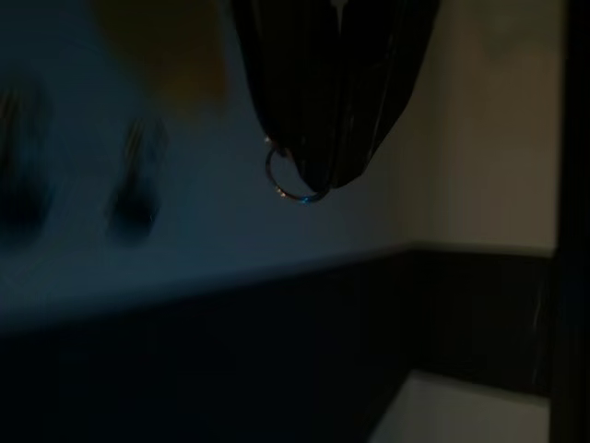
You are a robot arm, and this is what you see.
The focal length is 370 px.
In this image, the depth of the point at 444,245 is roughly 0.831 meters.
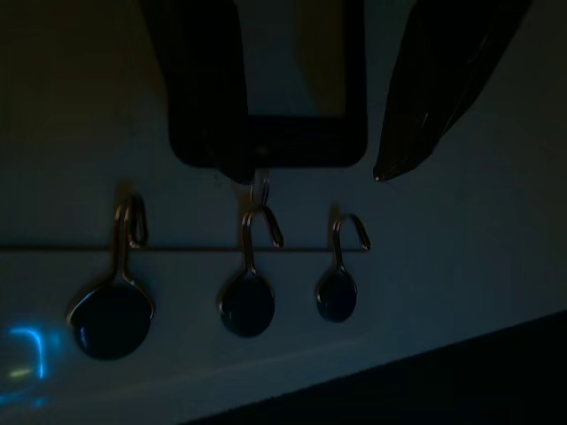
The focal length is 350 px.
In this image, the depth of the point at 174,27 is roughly 0.062 meters.
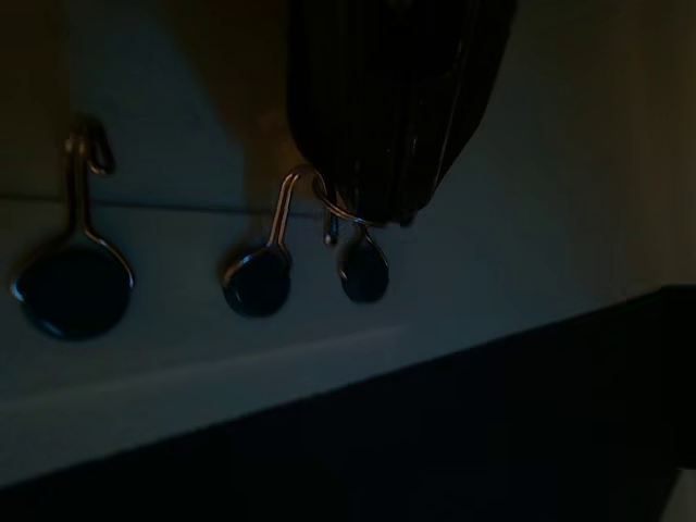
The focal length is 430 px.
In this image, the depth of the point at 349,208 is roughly 0.092 meters.
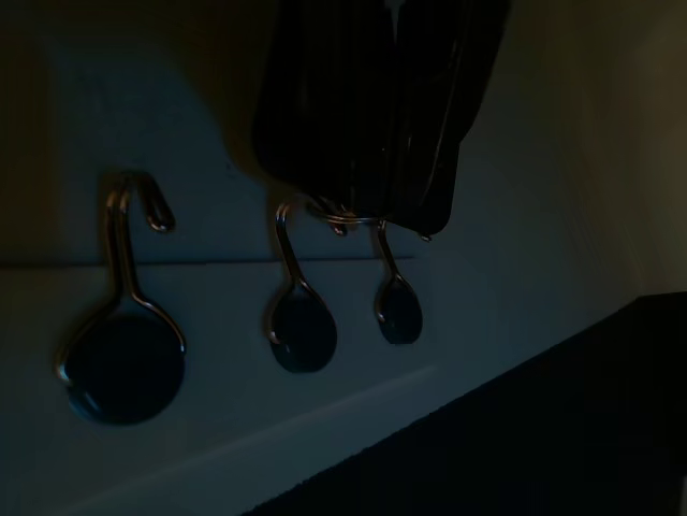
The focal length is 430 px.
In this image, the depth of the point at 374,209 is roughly 0.085 meters.
